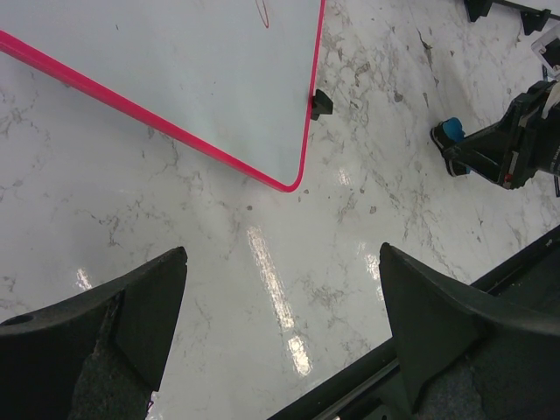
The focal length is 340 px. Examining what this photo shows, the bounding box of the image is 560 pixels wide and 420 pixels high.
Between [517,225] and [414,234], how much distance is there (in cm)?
20.8

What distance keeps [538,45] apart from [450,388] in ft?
1.10

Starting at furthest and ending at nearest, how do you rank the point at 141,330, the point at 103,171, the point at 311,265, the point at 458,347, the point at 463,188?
1. the point at 463,188
2. the point at 311,265
3. the point at 103,171
4. the point at 141,330
5. the point at 458,347

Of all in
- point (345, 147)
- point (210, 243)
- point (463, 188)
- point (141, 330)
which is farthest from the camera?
point (463, 188)

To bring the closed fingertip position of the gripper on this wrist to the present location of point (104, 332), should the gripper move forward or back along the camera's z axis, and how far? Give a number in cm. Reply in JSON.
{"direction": "back", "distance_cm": 6.6}

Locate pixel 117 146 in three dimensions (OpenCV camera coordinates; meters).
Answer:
(-0.138, -0.054, 0.281)

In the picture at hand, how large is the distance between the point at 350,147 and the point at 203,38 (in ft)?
0.70

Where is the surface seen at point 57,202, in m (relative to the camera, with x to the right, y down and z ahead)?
(-0.173, -0.007, 0.258)

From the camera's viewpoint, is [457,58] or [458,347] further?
[457,58]

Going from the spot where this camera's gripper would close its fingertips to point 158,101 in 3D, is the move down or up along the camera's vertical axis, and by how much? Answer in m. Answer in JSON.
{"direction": "up", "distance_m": 0.078}

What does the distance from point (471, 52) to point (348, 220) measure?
34.1 centimetres

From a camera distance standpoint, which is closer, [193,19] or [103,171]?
[193,19]

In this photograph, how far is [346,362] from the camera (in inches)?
13.85

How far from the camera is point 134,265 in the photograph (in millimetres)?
277

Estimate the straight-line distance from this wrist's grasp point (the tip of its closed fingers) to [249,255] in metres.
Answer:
0.17

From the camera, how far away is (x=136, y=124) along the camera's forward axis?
28.9 cm

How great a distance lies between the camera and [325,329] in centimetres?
34.5

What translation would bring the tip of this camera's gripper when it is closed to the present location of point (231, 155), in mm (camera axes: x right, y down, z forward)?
(-35, -57, 88)

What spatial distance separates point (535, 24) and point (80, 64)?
67.7cm

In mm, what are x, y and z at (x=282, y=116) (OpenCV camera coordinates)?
(-2, -80, 290)

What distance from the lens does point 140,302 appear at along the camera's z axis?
10.2cm

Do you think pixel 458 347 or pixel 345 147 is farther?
pixel 345 147

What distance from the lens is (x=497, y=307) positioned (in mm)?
80

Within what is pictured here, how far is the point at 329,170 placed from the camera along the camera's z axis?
368 mm

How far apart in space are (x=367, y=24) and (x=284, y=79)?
7.78 inches

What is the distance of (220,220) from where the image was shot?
12.25 inches

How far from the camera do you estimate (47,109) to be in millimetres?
262
